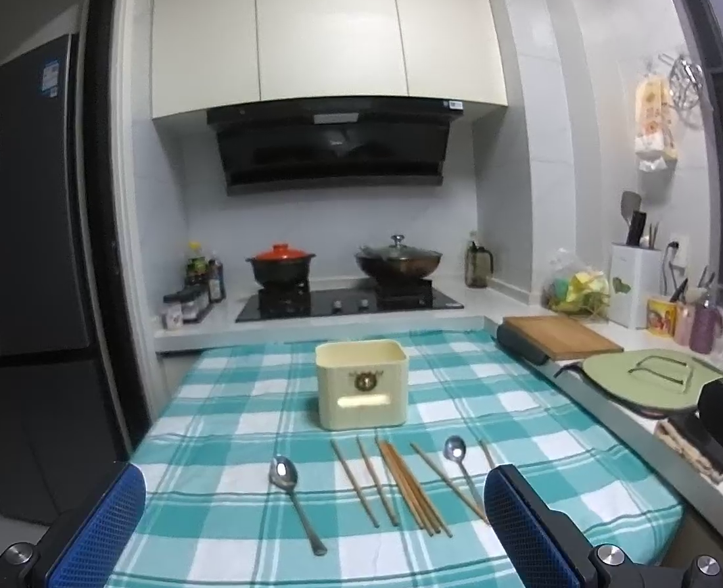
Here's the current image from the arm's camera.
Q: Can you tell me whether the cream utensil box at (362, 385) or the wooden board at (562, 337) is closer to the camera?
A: Going with the cream utensil box.
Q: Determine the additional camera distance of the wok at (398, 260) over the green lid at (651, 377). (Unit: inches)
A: The gap is 26.9 inches.
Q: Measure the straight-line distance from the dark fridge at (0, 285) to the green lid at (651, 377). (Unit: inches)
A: Roughly 71.1 inches in a straight line.
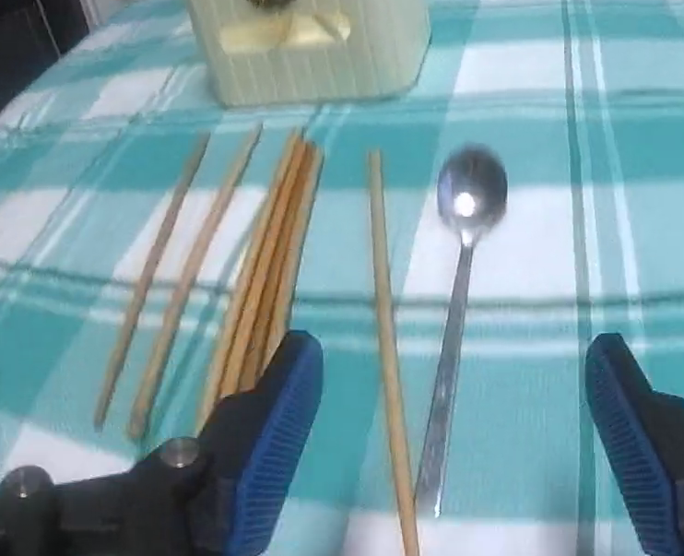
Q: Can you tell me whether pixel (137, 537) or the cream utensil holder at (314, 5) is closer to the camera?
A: Going with pixel (137, 537).
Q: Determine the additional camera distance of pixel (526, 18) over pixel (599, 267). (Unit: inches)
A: The gap is 7.2 inches.
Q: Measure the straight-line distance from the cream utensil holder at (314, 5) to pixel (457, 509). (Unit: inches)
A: Roughly 11.6 inches in a straight line.
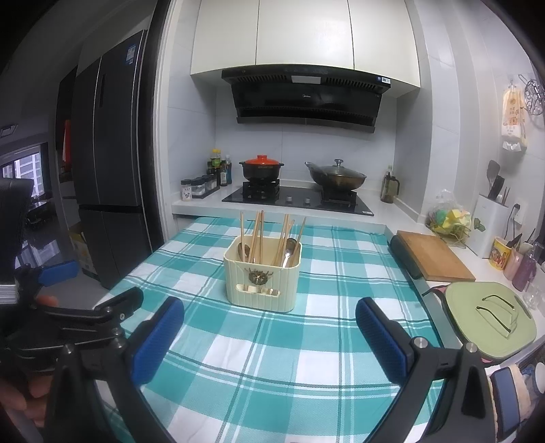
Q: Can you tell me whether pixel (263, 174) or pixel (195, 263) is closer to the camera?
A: Going with pixel (195, 263).
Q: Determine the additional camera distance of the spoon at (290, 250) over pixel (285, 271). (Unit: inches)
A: The gap is 4.0 inches.
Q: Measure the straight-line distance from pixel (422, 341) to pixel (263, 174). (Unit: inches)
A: Roughly 42.7 inches in a straight line.
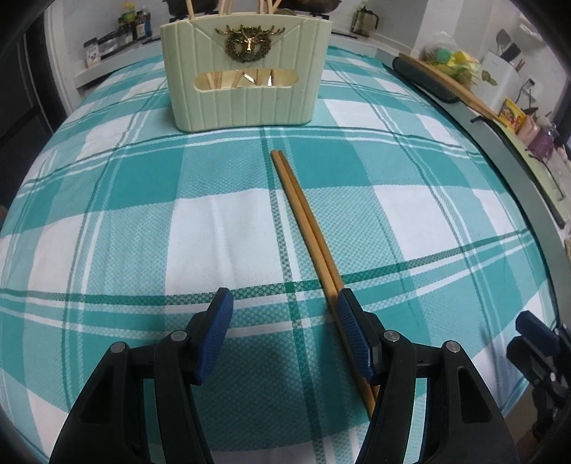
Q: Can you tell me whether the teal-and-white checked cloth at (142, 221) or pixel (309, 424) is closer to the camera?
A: Going with pixel (309, 424).
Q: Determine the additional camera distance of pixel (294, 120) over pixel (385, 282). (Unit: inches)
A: The gap is 3.1 inches.
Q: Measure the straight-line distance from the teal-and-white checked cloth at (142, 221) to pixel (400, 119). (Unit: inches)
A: Roughly 14.2 inches in a straight line.
